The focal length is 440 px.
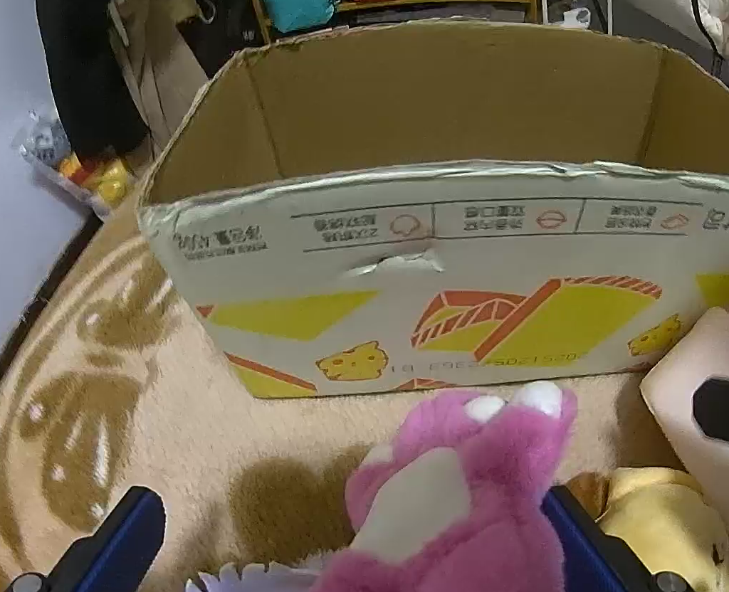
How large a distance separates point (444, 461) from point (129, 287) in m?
0.247

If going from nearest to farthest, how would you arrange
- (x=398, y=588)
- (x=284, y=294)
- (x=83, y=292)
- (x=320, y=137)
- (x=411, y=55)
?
(x=398, y=588), (x=284, y=294), (x=411, y=55), (x=320, y=137), (x=83, y=292)

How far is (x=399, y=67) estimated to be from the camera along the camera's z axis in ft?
0.681

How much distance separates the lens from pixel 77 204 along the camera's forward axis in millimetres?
1058

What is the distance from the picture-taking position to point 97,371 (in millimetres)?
223

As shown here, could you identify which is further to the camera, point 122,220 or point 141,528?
point 122,220

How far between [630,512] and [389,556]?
7.2 cm

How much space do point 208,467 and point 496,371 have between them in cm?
12.7

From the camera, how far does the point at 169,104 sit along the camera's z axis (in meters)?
0.960

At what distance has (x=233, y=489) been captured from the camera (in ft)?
0.529

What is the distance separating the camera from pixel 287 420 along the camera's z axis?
0.183 meters

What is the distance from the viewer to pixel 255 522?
0.151 m

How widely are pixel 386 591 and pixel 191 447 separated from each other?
0.132 meters

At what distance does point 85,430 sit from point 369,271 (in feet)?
0.624

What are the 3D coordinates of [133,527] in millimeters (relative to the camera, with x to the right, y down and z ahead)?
(-50, 48, 75)

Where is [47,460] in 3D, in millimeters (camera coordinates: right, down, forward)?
(-180, 86, 188)

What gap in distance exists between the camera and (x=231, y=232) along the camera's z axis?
4.33 inches

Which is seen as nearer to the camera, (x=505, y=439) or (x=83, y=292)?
(x=505, y=439)

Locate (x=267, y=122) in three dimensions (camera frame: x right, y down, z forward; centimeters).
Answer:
(-5.3, -9.9, 22.9)

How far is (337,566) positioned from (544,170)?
0.103 m

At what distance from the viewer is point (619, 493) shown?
0.106 m

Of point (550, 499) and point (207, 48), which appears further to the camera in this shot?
point (207, 48)

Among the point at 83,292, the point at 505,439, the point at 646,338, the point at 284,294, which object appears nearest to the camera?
the point at 505,439
